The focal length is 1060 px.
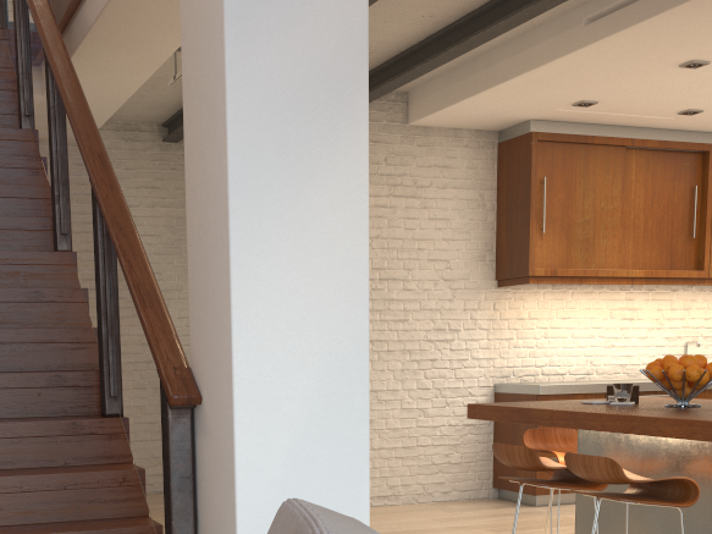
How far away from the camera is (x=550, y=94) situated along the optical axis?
7548 millimetres

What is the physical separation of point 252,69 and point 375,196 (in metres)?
4.96

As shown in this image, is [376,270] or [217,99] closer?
[217,99]

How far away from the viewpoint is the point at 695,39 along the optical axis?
6384 millimetres

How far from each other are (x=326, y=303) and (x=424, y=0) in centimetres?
341

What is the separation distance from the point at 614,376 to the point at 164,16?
4.95 metres

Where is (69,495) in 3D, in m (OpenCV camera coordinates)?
(-1.10, 0.85, 3.97)

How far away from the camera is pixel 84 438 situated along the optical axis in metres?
4.27

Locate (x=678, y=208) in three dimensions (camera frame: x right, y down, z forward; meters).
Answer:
(2.51, -0.41, 8.87)

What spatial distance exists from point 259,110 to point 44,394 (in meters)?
1.85

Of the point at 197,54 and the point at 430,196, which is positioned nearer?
the point at 197,54

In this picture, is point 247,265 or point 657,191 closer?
point 247,265

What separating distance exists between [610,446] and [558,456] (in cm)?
38

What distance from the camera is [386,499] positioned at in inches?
317

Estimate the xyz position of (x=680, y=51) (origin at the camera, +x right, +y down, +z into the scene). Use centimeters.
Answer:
(182, -115, 662)

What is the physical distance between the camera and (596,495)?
411cm

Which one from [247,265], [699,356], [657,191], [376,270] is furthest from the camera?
[657,191]

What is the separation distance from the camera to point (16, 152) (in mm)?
6213

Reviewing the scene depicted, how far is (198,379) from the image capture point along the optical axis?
347 centimetres

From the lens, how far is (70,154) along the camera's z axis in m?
5.14

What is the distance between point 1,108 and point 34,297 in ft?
6.20

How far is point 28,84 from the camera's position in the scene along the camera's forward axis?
20.5 feet

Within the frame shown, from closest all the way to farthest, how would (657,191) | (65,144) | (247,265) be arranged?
(247,265) < (65,144) < (657,191)
